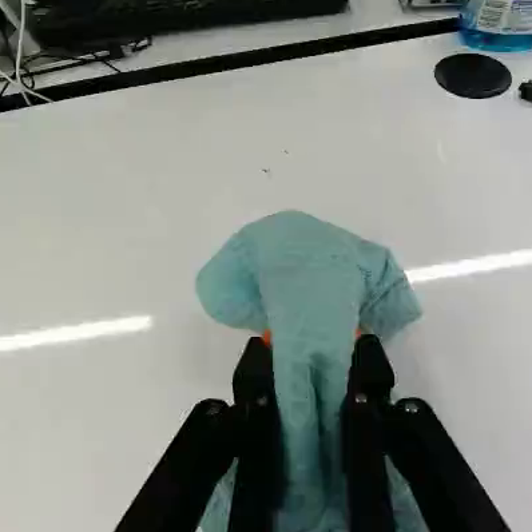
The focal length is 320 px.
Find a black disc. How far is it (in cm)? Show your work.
Location: (473, 75)
Opposite edges: (435, 76), (511, 76)
Size in the image = 511 - 435 = 76 px
Physical size ~ 8.9 cm
Distance = focal length * physical size / size in the image = 320 * 8.9 / 76 = 37.5 cm
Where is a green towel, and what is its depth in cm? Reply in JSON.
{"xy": [310, 266], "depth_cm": 15.0}
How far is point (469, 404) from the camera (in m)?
0.216
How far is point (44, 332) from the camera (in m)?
0.255
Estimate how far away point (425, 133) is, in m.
0.341
